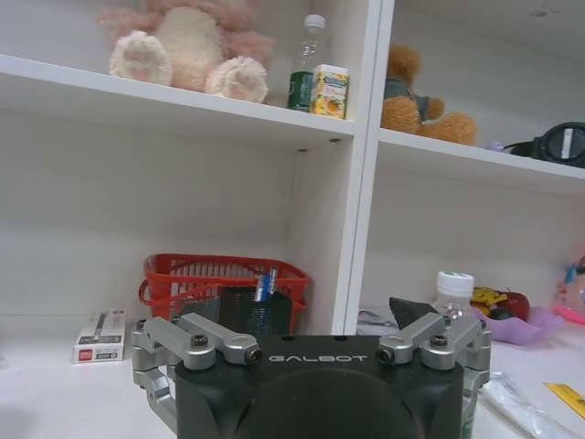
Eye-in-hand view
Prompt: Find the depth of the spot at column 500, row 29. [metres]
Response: Roughly 0.798 m.

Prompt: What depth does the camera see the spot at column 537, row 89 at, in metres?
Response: Roughly 0.885 m.

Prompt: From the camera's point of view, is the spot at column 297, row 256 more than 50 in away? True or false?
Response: False.

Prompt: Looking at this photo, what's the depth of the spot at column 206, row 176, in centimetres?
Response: Roughly 65.7 cm.

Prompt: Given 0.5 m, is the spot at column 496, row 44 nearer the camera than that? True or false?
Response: False.

